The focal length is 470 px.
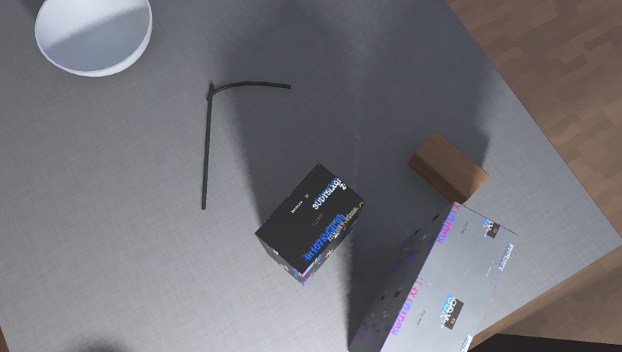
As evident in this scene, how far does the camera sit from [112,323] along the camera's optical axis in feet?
1.946

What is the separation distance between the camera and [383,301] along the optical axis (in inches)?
19.98

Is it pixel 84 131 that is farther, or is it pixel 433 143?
pixel 84 131

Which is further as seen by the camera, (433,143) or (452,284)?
(433,143)

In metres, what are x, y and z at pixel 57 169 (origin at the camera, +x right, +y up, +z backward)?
(-0.352, 0.009, -0.651)

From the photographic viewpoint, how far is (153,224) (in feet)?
2.065

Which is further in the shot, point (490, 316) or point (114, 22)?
point (114, 22)

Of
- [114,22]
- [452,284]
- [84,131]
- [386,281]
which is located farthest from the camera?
[114,22]

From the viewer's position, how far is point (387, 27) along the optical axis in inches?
28.33

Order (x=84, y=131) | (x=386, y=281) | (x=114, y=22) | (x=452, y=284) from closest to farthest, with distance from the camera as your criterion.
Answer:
(x=452, y=284), (x=386, y=281), (x=84, y=131), (x=114, y=22)

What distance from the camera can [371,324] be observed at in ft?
1.643

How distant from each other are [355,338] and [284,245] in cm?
19.1

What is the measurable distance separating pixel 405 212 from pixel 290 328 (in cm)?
21.5

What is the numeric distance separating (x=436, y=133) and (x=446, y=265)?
0.262m

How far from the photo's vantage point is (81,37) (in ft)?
2.310

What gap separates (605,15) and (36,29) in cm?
168.4

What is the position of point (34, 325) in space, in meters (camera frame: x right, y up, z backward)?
(-0.350, -0.189, -0.592)

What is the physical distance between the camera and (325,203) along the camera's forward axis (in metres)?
0.468

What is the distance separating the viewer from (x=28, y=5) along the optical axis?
0.726m

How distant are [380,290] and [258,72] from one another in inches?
14.05

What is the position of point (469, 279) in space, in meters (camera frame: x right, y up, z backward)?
(0.133, -0.087, -0.393)

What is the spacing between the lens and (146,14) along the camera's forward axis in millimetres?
684
